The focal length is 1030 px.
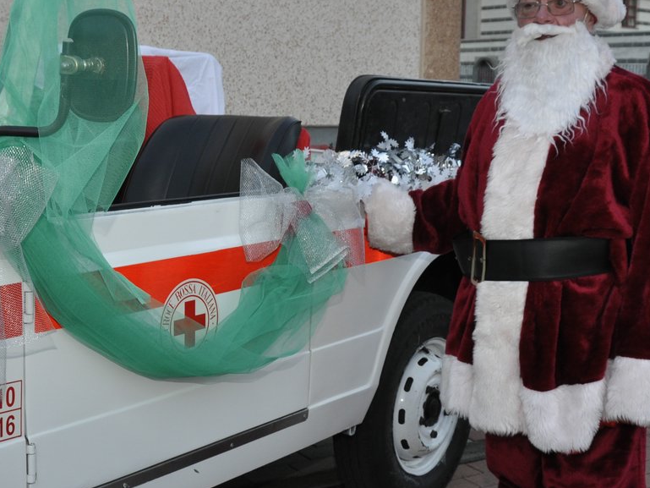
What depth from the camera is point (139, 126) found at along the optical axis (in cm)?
269

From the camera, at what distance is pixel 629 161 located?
287cm

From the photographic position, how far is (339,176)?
10.9ft

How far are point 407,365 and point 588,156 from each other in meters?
1.40

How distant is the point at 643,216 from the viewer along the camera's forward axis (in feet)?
9.31

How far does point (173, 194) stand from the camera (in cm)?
344

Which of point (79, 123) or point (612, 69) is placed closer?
point (79, 123)

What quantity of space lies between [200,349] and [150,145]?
111 cm

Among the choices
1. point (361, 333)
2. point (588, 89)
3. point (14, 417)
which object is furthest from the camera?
point (361, 333)

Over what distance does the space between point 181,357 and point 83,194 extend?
514 millimetres

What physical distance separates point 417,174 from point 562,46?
813mm

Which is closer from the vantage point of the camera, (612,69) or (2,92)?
(2,92)

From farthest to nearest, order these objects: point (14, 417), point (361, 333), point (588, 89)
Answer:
point (361, 333) → point (588, 89) → point (14, 417)

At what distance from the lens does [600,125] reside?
9.30 feet

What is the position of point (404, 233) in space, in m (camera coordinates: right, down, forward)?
(0.25, -0.03, 3.25)

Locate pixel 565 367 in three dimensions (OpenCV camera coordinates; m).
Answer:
(0.65, 0.34, 2.85)

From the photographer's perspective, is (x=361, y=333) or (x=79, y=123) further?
(x=361, y=333)

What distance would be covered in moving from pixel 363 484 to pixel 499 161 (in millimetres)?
1565

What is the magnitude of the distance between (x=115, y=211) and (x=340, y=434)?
1.61m

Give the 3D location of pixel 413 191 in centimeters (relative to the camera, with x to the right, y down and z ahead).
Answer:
(28, -17, 332)

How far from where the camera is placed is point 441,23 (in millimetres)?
8849

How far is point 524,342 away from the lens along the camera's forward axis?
9.49 feet

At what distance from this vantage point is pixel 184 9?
23.0 feet
